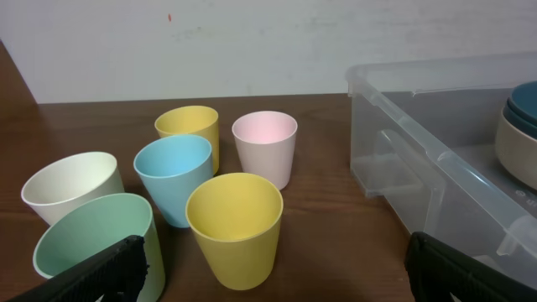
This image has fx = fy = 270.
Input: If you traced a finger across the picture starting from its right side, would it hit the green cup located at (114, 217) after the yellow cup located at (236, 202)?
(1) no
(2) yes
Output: 2
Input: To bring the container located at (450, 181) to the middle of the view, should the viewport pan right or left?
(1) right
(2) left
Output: 1
